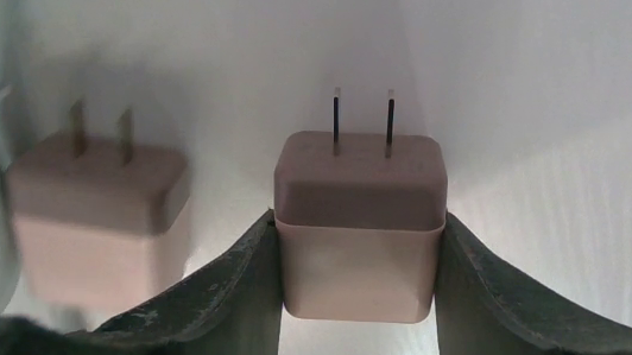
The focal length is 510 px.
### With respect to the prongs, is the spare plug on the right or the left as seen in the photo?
left

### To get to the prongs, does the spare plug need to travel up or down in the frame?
up

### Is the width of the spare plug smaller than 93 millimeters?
yes

